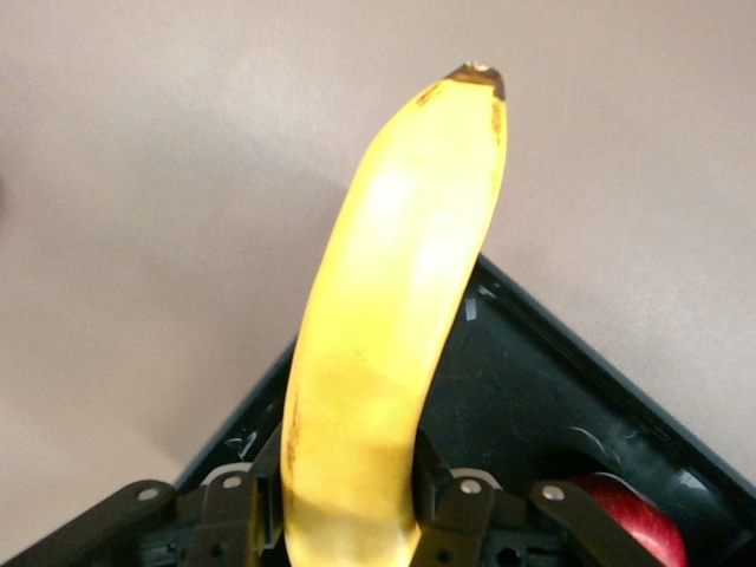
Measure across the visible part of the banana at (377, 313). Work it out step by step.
Physical size ≈ 3.4 cm
Endpoints: (309, 297), (449, 330)
Size in the image = √((449 − 309)² + (330 − 297)²) = 144 px
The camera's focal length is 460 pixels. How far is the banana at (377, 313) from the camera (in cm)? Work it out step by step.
Distance = focal length × physical size ÷ size in the image = 460 × 3.4 ÷ 144 = 10.9 cm
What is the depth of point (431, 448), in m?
0.14
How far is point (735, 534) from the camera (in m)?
0.31
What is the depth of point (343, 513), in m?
0.12
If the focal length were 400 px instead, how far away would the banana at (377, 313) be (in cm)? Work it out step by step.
Distance = focal length × physical size ÷ size in the image = 400 × 3.4 ÷ 144 = 9.4 cm
